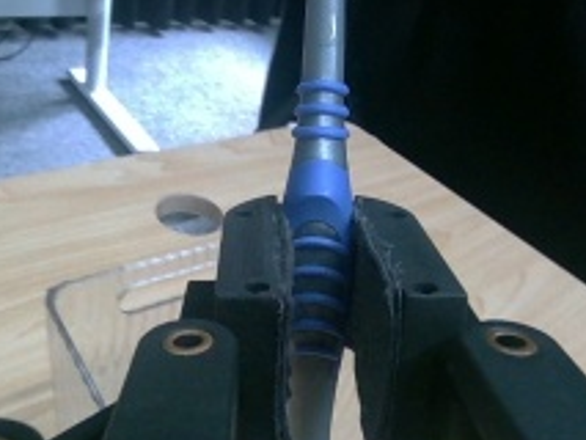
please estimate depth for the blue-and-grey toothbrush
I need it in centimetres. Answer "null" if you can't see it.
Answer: ~10.0 cm
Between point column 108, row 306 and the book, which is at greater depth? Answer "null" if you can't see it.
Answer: null
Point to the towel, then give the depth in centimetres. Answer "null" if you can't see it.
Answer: null
